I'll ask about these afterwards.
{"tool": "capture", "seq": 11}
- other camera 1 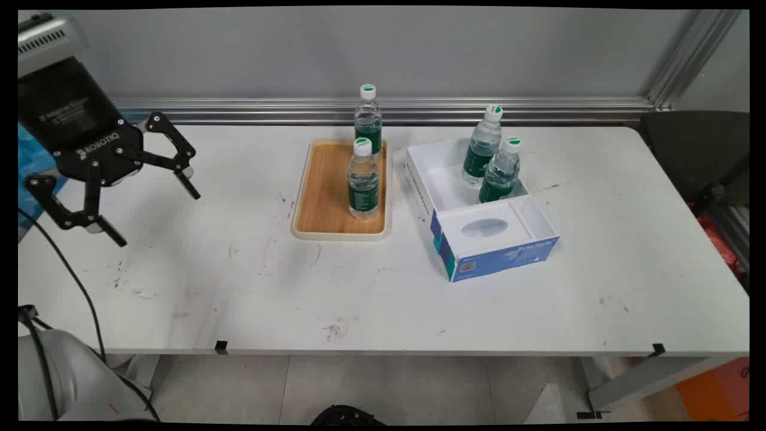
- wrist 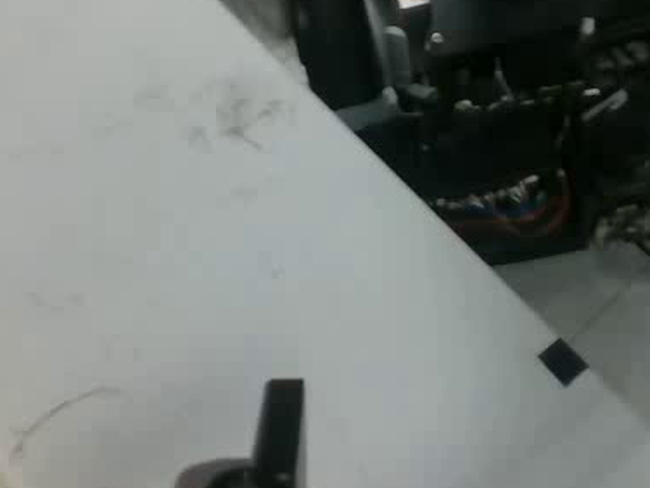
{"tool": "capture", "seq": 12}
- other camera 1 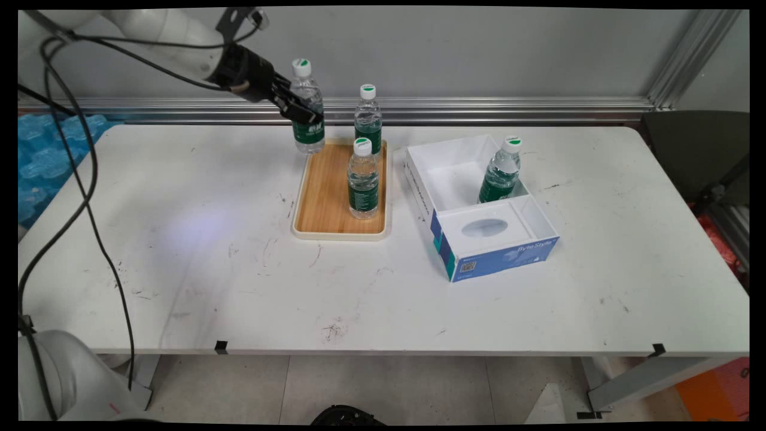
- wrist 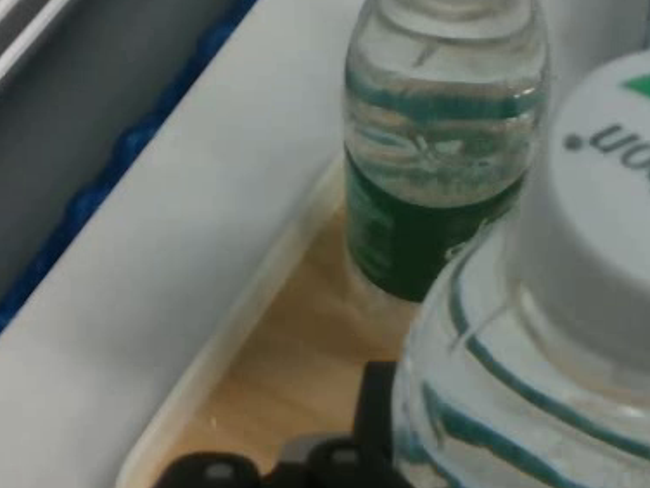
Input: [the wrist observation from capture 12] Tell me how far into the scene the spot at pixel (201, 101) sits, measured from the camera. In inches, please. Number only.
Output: 17.3
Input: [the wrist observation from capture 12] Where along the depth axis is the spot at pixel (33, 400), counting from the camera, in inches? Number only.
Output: 15.0
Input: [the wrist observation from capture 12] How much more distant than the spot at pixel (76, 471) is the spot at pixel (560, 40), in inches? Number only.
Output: 3.0
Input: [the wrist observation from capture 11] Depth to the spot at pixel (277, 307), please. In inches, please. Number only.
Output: 18.4
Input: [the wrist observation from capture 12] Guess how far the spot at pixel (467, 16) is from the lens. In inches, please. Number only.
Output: 9.7
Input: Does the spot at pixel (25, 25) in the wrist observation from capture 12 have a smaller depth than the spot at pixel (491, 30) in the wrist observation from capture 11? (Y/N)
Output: Y
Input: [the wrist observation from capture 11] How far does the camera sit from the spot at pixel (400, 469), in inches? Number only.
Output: 17.7
